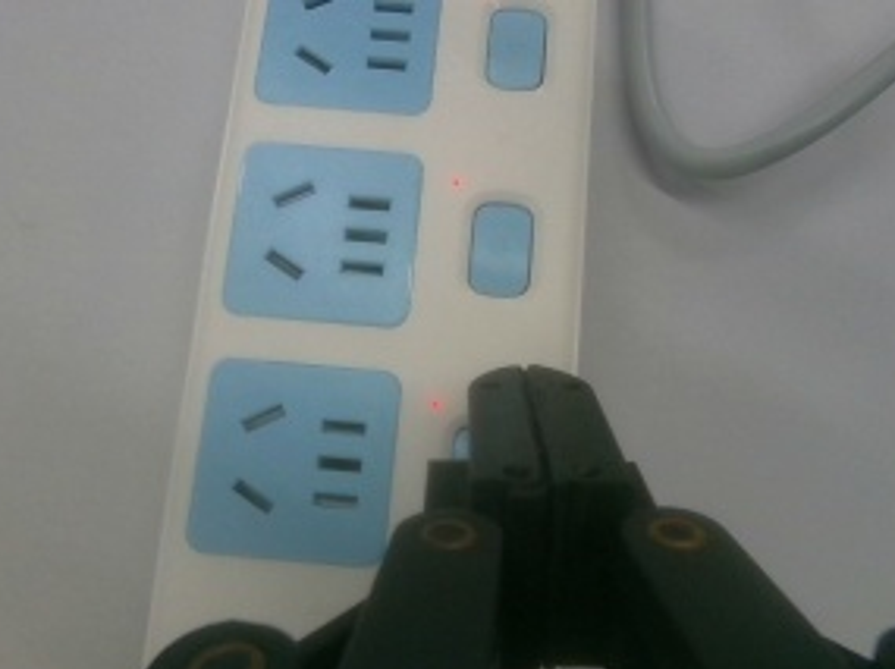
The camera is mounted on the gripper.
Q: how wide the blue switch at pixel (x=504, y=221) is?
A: Looks like 1.1 centimeters.
